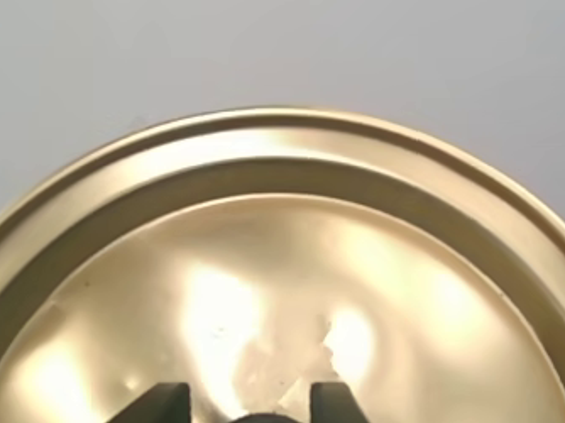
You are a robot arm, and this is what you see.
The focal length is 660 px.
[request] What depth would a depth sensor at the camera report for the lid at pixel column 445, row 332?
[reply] 13.7 cm.
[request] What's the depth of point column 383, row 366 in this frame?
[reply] 13.7 cm.
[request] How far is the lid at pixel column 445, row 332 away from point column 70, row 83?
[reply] 14.8 cm.
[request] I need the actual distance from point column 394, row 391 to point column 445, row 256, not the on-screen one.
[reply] 3.1 cm.
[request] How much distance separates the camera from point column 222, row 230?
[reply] 14.9 cm.
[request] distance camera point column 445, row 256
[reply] 14.2 cm.
